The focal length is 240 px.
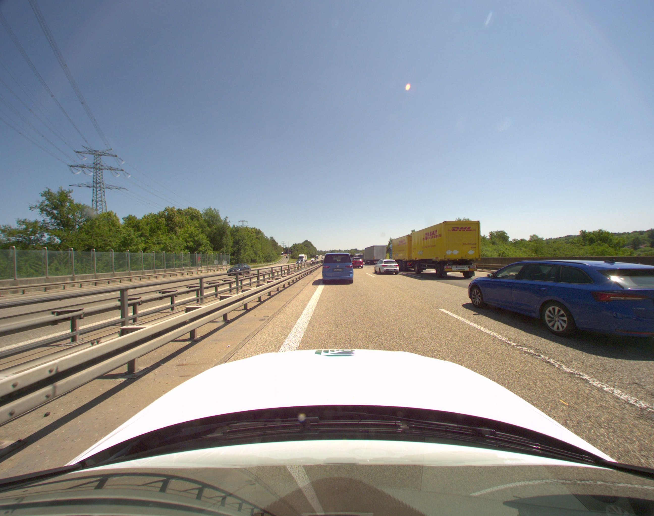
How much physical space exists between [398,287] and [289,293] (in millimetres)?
5736

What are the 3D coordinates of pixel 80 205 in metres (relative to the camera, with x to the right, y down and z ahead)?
(-43.37, -8.61, 42.23)

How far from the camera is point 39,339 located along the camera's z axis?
5.42 m

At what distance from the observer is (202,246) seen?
160 feet

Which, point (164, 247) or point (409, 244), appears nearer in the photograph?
point (409, 244)

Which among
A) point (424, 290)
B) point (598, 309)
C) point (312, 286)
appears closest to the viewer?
point (598, 309)

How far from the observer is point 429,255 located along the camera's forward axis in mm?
20062

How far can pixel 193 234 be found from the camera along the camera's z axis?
48919 millimetres

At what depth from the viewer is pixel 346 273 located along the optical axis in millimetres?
14094

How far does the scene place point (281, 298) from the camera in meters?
9.13

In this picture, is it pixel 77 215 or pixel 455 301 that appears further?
pixel 77 215

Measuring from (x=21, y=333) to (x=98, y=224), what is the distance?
195ft

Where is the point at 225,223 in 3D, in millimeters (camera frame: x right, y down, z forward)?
(-23909, -7443, 54922)

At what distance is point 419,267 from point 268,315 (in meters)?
18.9

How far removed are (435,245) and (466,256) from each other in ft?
7.69

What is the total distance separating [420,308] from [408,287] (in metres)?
5.62

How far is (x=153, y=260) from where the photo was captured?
3253cm

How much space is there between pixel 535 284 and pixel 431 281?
11163mm

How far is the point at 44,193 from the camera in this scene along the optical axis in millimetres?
42360

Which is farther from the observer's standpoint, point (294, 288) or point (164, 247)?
point (164, 247)

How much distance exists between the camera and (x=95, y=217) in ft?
144

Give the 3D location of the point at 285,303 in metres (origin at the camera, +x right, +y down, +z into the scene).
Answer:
(-1.55, 1.55, 8.18)

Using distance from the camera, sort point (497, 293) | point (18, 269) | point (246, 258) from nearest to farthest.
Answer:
point (497, 293) → point (18, 269) → point (246, 258)
